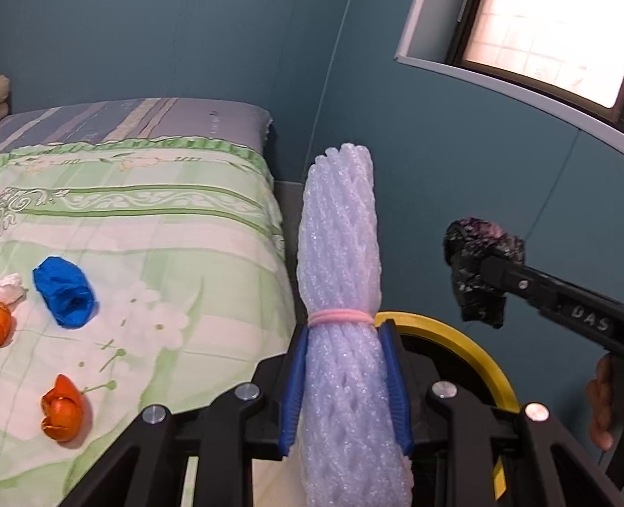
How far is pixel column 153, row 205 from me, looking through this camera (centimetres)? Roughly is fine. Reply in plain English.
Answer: 51cm.
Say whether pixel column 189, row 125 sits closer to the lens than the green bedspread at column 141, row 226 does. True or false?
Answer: False
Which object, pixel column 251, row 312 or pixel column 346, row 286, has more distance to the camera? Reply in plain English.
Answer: Pixel column 251, row 312 lies farther out.
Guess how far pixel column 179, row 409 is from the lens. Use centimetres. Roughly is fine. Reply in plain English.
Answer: Maybe 26cm.
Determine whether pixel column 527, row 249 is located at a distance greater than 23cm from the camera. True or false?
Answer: True
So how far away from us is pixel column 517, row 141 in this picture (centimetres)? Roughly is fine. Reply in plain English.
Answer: Roughly 40cm from the viewpoint.
